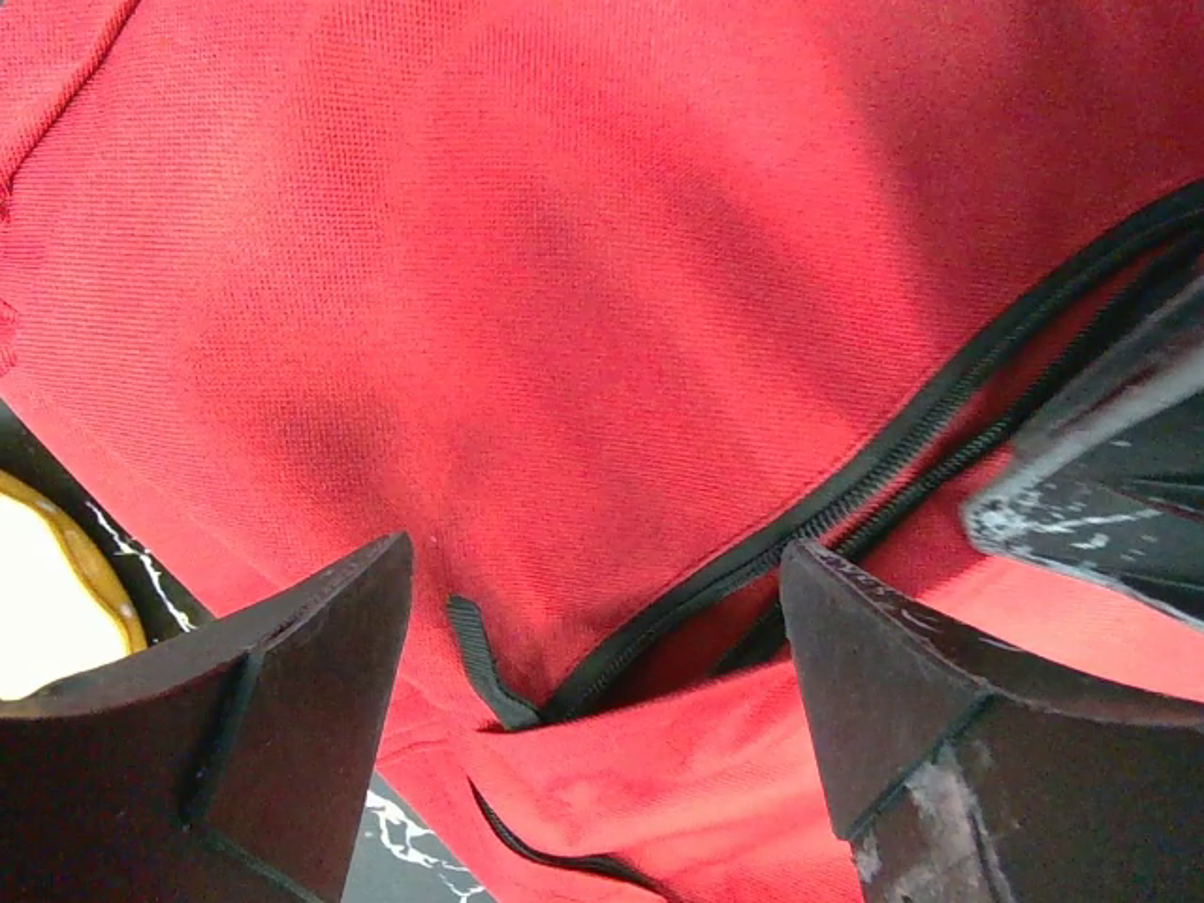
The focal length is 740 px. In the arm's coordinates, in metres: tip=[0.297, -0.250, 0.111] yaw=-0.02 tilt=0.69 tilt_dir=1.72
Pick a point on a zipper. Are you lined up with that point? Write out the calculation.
Zipper: at (1169, 217)
Going straight down, the gripper lands at: (607, 529)
Gap right in the image ≈ 0.109 m
Gap up in the image ≈ 0.068 m
Image right, in the arm's axes = (cos(yaw), sin(yaw)) = (cos(-0.02), sin(-0.02)) = (1.000, -0.020)
Image up, in the arm's axes = (-sin(yaw), cos(yaw)) = (0.020, 1.000)
Move = gap right * image right + gap up * image up = 0.109 * (1.000, -0.020) + 0.068 * (0.020, 1.000) = (0.110, 0.066) m
New position = tip + move = (0.297, -0.250) + (0.110, 0.066) = (0.407, -0.184) m
Distance to move = sqrt(0.110^2 + 0.066^2) = 0.128 m
Lined up (within 0.02 m)? 0.128 >= 0.02, so no
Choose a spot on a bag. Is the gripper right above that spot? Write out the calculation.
Bag: at (595, 296)
Going straight down, the gripper lands at: (607, 529)
Gap right in the image ≈ -0.003 m
Gap up in the image ≈ 0.052 m
Image right, in the arm's axes = (cos(yaw), sin(yaw)) = (cos(-0.02), sin(-0.02)) = (1.000, -0.020)
Image up, in the arm's axes = (-sin(yaw), cos(yaw)) = (0.020, 1.000)
Move = gap right * image right + gap up * image up = -0.003 * (1.000, -0.020) + 0.052 * (0.020, 1.000) = (-0.002, 0.052) m
New position = tip + move = (0.297, -0.250) + (-0.002, 0.052) = (0.295, -0.198) m
Distance to move = sqrt((-0.002)^2 + 0.052^2) = 0.052 m
Lined up (within 0.02 m)? 0.052 >= 0.02, so no
